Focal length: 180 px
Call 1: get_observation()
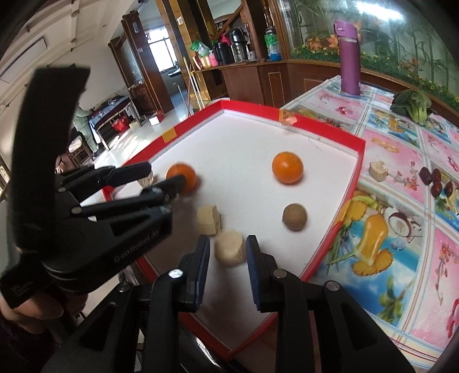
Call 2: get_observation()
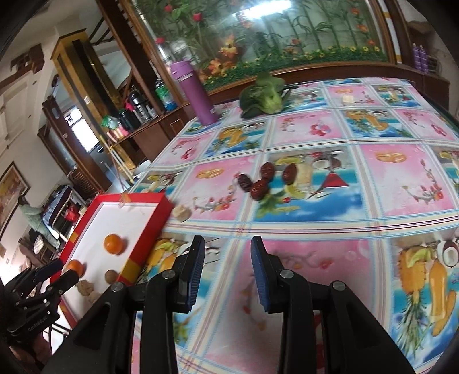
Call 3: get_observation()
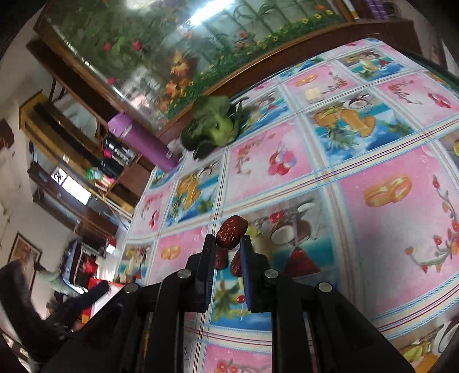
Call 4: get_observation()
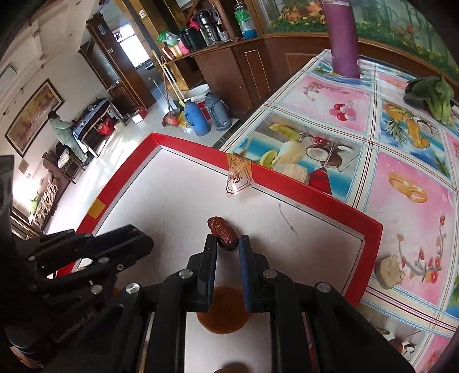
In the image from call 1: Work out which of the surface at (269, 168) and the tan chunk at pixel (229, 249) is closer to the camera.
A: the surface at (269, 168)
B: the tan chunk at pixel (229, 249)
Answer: B
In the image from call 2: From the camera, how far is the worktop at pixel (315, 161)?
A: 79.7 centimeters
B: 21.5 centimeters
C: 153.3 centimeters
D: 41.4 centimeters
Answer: B
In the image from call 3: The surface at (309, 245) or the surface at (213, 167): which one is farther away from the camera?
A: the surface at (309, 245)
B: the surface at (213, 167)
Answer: B
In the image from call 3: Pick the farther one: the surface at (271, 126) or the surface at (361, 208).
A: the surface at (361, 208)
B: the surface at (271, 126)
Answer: B
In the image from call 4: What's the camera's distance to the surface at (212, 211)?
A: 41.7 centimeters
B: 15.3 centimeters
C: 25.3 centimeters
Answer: B
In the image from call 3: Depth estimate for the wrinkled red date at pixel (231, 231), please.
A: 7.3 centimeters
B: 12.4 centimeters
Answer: B
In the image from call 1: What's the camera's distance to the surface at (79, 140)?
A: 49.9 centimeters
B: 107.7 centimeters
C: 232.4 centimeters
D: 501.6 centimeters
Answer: C
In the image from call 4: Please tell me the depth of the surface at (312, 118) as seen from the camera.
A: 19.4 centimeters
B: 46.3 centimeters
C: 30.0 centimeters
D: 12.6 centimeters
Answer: A
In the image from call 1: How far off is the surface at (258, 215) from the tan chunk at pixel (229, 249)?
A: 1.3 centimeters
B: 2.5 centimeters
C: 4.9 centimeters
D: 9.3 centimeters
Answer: C
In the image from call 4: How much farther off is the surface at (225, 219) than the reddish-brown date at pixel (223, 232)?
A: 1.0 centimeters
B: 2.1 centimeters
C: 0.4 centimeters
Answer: B
